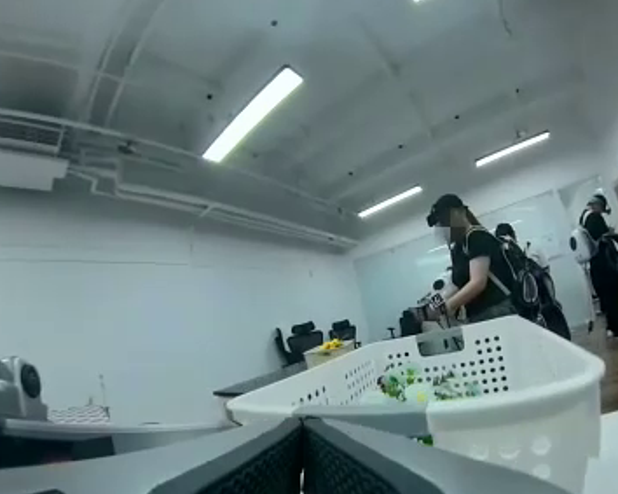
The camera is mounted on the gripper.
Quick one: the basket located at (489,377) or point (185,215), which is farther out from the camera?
point (185,215)
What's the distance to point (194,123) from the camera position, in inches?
118
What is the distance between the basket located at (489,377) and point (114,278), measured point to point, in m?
3.25
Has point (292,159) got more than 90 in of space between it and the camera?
yes
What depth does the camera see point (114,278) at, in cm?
249
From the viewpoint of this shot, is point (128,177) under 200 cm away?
no
